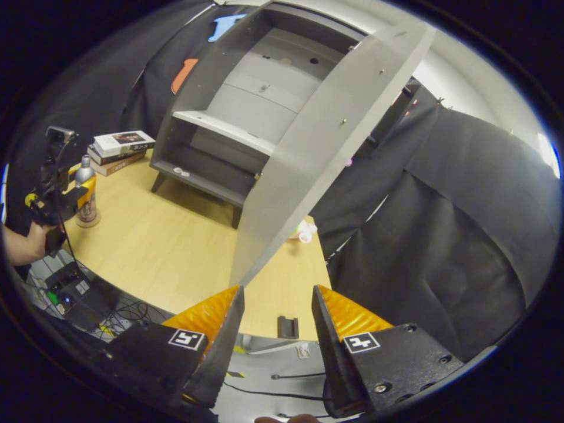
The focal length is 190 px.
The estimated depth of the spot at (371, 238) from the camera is 116.3 cm.
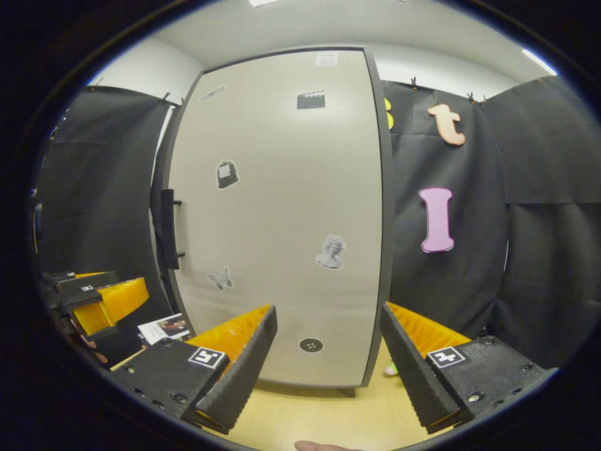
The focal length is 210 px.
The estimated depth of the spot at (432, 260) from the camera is 73.5 cm.
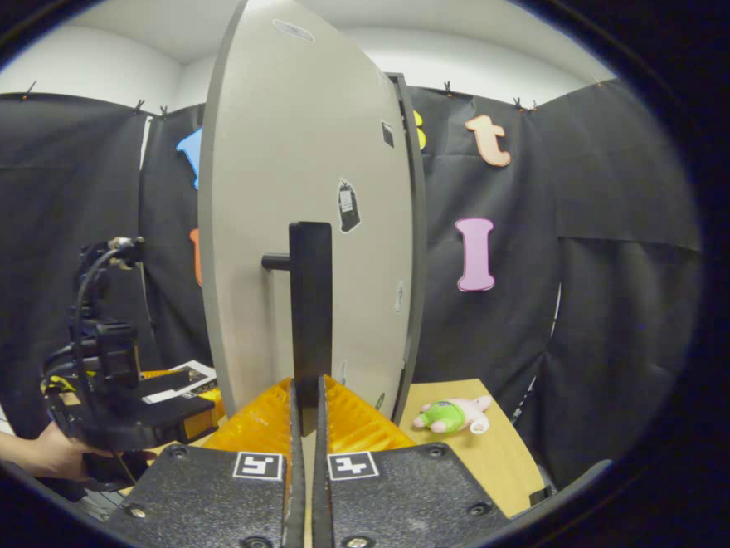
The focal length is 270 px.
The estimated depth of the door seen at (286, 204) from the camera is 15.3 cm.
